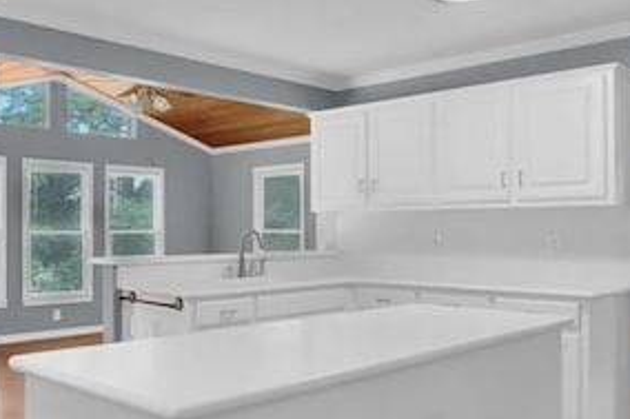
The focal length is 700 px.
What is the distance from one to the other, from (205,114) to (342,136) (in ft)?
11.6

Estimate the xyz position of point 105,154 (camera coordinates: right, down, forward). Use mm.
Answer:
(-2567, -673, 8242)

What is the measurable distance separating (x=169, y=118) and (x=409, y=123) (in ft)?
15.5

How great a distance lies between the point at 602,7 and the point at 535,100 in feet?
1.97

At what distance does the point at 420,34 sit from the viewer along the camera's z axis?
173 inches

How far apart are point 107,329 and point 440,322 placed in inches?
104

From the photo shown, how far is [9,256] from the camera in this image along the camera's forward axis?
7363mm

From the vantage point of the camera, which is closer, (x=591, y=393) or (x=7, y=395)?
(x=591, y=393)

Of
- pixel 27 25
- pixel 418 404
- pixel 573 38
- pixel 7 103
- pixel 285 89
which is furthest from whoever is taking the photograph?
pixel 7 103

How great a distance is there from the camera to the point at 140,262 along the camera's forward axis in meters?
4.40

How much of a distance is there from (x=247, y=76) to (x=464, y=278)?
6.82ft

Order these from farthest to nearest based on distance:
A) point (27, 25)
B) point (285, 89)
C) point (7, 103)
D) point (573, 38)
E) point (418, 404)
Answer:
1. point (7, 103)
2. point (285, 89)
3. point (573, 38)
4. point (27, 25)
5. point (418, 404)

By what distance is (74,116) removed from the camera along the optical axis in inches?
313

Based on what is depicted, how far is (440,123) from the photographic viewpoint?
15.4 ft

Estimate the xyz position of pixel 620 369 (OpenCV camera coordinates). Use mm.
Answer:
(1705, 910, 4163)

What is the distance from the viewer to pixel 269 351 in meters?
1.86

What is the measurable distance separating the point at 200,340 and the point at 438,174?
117 inches

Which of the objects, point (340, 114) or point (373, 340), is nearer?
point (373, 340)

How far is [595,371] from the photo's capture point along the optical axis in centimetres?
393

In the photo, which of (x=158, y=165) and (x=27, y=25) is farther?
(x=158, y=165)

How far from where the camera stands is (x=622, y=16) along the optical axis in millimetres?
4148

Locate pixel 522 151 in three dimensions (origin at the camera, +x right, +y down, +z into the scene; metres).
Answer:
(1.21, -0.34, 4.33)

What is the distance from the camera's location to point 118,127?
8411mm
